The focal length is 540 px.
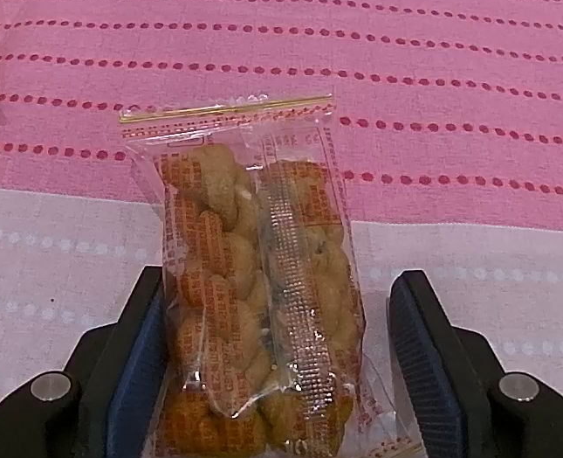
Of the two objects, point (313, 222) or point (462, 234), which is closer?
point (313, 222)

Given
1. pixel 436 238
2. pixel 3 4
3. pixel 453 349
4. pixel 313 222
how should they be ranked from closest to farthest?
pixel 453 349 → pixel 313 222 → pixel 436 238 → pixel 3 4

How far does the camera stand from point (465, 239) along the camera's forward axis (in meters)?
0.137

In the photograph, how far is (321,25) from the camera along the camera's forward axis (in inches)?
7.05

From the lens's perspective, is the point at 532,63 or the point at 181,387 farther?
the point at 532,63

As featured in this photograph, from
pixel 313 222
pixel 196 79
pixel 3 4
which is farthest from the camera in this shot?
pixel 3 4

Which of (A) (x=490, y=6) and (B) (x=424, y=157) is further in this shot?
(A) (x=490, y=6)

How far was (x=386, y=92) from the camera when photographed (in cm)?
16.3

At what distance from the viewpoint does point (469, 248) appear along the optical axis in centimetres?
13.6

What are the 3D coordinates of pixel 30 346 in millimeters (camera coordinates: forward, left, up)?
(120, 61, -30)

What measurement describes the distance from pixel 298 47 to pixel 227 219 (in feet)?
0.283

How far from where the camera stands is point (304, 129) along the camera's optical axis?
0.128 m

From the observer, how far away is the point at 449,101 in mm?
161

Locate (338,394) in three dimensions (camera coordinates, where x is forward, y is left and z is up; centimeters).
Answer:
(9.5, -1.0, -3.0)

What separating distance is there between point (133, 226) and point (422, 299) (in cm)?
7.7

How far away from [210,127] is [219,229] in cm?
3.0

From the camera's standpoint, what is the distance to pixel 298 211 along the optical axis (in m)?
0.115

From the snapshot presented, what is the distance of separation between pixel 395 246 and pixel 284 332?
4.8 centimetres

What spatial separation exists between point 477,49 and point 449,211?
72mm

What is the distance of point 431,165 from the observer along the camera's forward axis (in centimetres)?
14.9

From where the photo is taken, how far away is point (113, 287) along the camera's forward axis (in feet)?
0.423

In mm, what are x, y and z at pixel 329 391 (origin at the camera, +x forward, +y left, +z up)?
(95, -9, -30)
